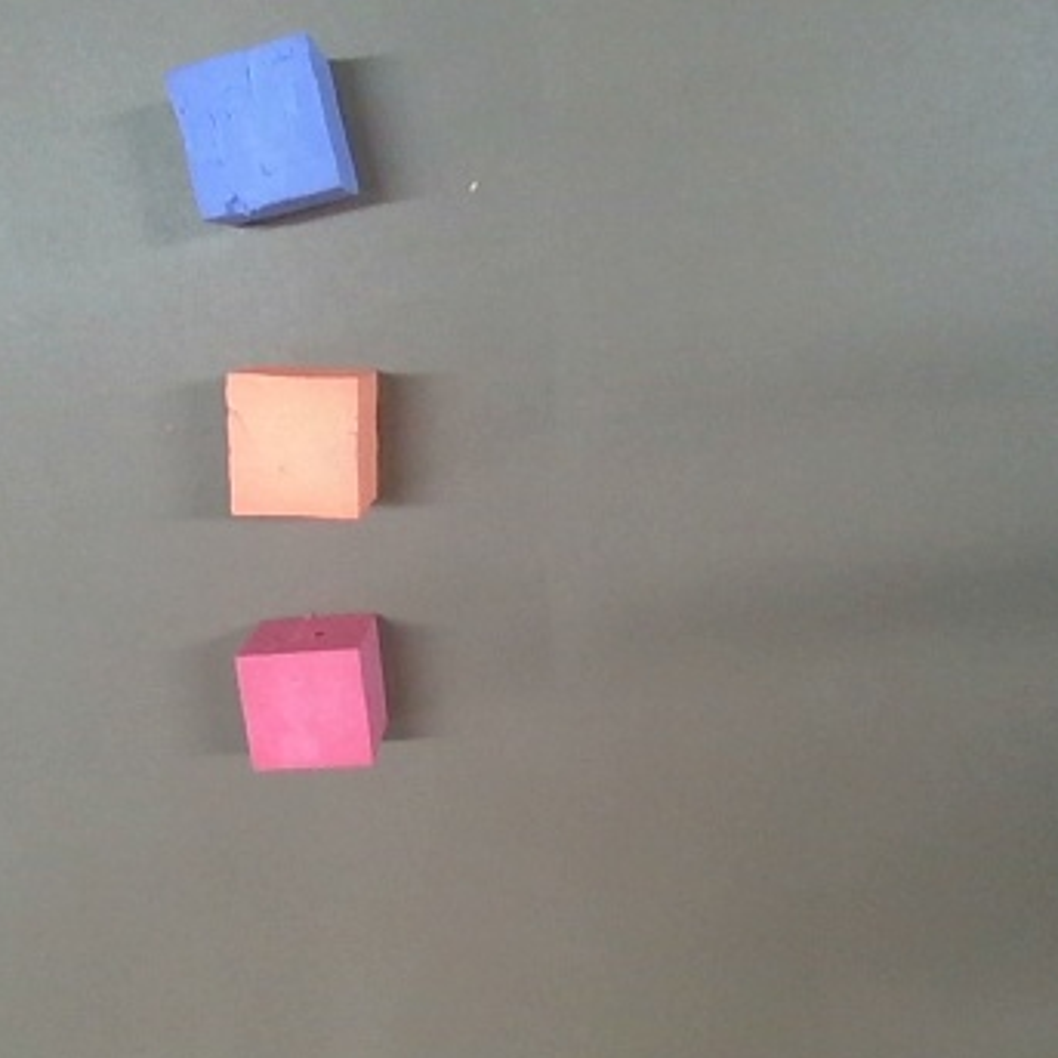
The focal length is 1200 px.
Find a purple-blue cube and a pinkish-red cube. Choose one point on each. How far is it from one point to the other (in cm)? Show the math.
Purple-blue cube: pixel (260, 131), depth ≈ 48.5 cm
Pinkish-red cube: pixel (309, 695), depth ≈ 56.7 cm
Gap in the image plane ≈ 23.0 cm
Depth gap = 56.7 − 48.5 = 8.2 cm
Distance = √(gap in the image plane² + depth gap²) = √(23.0² + 8.2²) = 24.4 cm
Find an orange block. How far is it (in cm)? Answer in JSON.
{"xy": [303, 442], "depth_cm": 52.6}
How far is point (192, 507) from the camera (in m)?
0.60
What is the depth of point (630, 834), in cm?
63.5
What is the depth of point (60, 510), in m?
0.61
